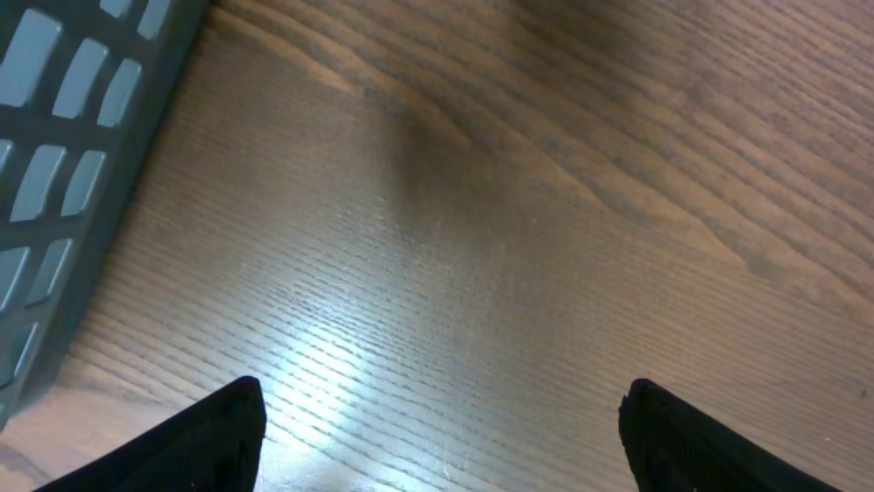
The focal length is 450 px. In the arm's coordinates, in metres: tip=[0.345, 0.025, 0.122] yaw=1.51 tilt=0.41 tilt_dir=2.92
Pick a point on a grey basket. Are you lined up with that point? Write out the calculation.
Grey basket: at (92, 52)
Spot straight below the gripper: (419, 297)
Error right in the image ~ -0.107 m
Error up in the image ~ 0.091 m
Image right, in the arm's axes = (cos(yaw), sin(yaw)) = (cos(1.51), sin(1.51)) = (0.061, 0.998)
Image up, in the arm's axes = (-sin(yaw), cos(yaw)) = (-0.998, 0.061)
Move = error right * image right + error up * image up = -0.107 * (0.061, 0.998) + 0.091 * (-0.998, 0.061) = (-0.097, -0.101) m
New position = tip + move = (0.345, 0.025) + (-0.097, -0.101) = (0.248, -0.076) m
Length of the move = sqrt((-0.097)**2 + (-0.101)**2) = 0.140 m
Lined up (within 0.02 m)? 0.140 >= 0.02, so no
